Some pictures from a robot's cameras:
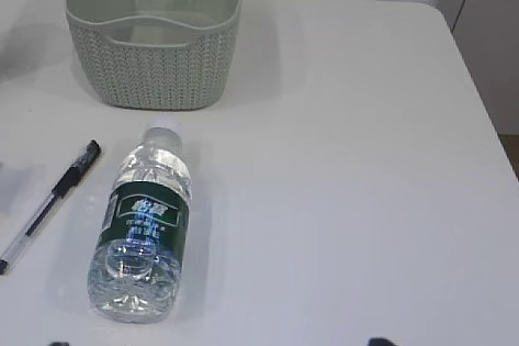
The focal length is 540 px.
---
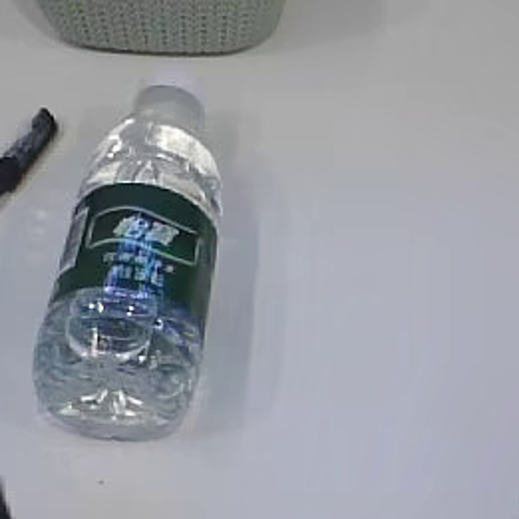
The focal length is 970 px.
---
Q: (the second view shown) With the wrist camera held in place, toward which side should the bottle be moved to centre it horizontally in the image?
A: right
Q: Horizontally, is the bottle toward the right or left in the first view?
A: left
